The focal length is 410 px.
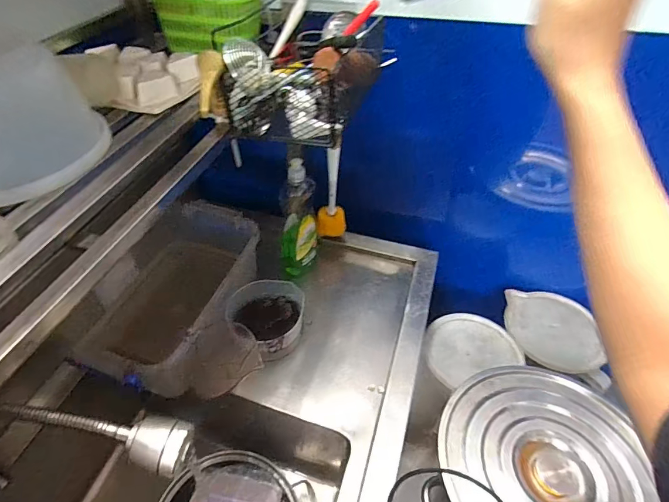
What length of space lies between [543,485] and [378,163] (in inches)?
30.35

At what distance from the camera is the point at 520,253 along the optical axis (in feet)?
3.358

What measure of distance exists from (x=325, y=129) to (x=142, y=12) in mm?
519

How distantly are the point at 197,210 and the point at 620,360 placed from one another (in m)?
0.754

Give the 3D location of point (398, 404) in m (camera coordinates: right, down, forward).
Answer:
(0.104, 0.256, 0.691)

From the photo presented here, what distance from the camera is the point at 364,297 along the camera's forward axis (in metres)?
0.870

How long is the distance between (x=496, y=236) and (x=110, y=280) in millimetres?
903

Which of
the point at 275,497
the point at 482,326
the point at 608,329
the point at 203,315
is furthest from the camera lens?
the point at 482,326

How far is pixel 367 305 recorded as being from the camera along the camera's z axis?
85.4 cm

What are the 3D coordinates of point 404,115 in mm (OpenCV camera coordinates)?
(173, -340, 1038)

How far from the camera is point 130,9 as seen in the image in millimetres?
714

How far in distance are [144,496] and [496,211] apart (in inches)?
42.22

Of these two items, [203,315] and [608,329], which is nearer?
[608,329]

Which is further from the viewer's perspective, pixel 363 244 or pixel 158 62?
pixel 363 244

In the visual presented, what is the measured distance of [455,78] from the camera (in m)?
0.958

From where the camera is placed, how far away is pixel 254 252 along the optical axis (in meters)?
0.829

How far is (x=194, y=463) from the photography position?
79.3 centimetres

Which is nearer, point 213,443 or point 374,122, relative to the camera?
point 213,443

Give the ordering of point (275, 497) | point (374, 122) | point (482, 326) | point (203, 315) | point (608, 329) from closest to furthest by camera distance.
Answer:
point (608, 329) → point (203, 315) → point (275, 497) → point (482, 326) → point (374, 122)

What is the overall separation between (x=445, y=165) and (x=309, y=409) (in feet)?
2.285

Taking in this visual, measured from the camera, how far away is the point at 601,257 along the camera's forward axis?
1.036 feet

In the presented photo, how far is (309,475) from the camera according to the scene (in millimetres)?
817

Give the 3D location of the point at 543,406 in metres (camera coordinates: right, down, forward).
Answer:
(0.350, 0.263, 0.723)
